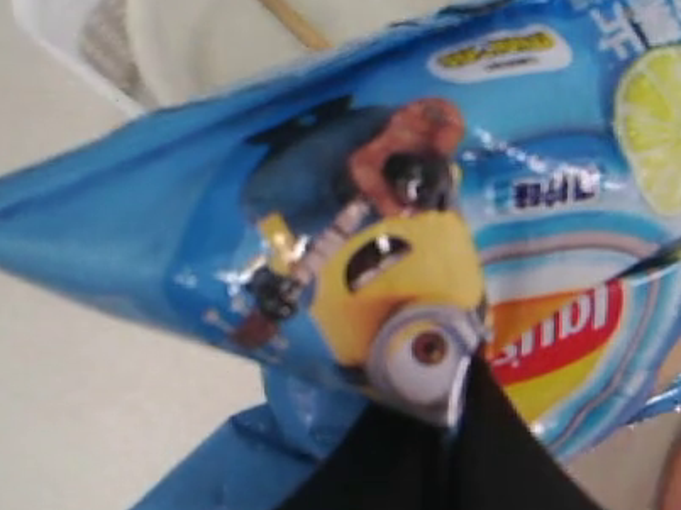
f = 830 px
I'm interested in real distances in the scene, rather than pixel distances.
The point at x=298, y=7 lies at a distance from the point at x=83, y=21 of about 9.5 cm.
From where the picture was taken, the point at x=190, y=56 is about 34.0 cm away.
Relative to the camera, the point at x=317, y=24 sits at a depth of 35.5 cm.
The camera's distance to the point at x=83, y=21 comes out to 29.7 cm.
